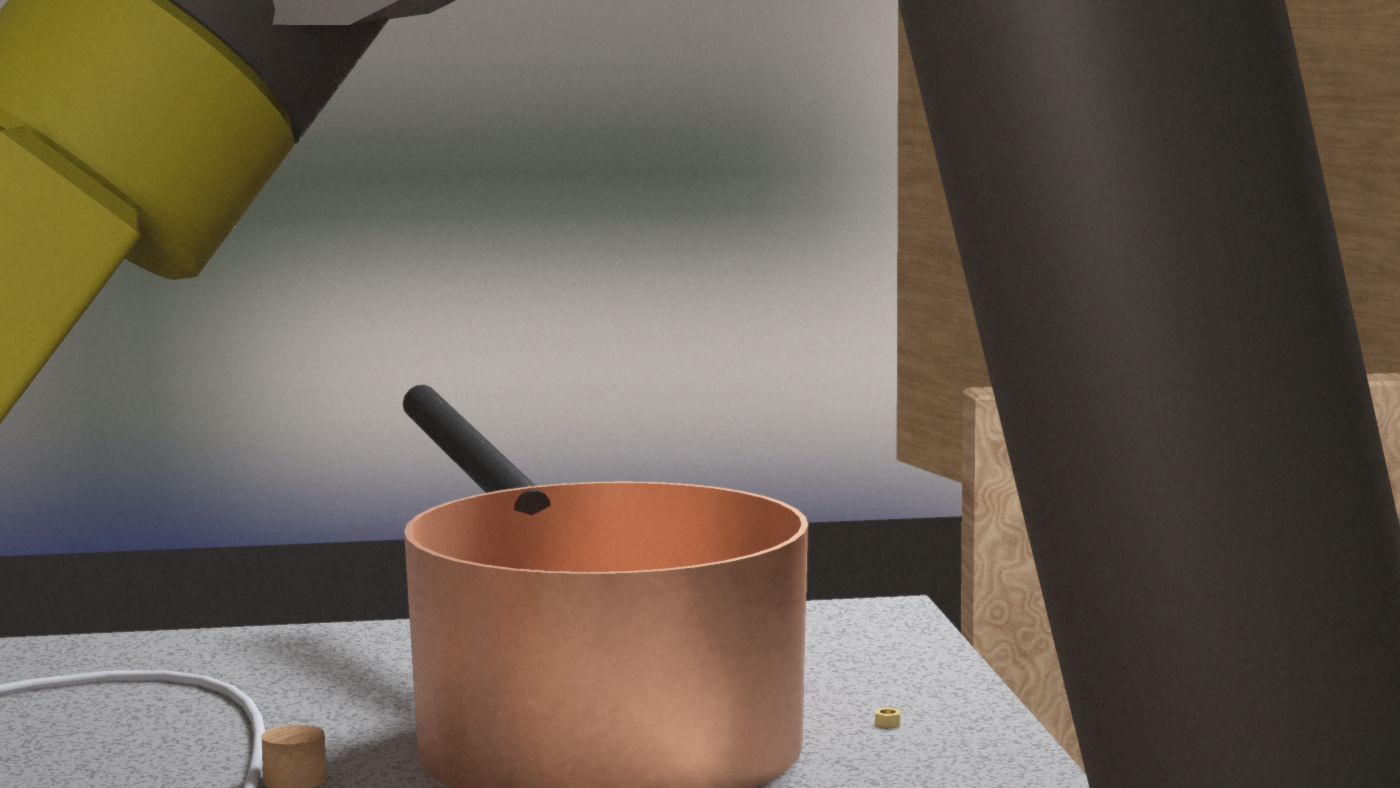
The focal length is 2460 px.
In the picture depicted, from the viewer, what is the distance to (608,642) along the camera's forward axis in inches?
44.68

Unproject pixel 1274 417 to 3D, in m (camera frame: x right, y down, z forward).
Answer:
(0.109, 0.004, 0.466)

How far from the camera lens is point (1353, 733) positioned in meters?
0.477

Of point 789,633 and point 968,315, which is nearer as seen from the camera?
point 789,633

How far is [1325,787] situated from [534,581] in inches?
26.98

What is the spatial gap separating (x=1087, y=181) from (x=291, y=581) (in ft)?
15.504

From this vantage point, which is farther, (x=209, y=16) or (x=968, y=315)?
(x=968, y=315)

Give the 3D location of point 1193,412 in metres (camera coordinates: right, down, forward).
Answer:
(0.093, 0.003, 0.465)

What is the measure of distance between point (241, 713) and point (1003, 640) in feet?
4.464

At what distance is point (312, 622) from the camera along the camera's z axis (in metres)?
4.762

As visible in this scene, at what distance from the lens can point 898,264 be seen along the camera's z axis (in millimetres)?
6129

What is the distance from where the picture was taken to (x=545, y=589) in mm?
1133

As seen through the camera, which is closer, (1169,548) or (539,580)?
(1169,548)

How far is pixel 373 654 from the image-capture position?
1.414 m

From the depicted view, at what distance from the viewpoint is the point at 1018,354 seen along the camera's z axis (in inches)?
18.93

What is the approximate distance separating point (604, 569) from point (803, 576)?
0.516 feet

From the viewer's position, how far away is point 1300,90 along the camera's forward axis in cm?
47.6

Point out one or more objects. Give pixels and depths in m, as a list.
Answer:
- nut (887, 717): 1.268 m
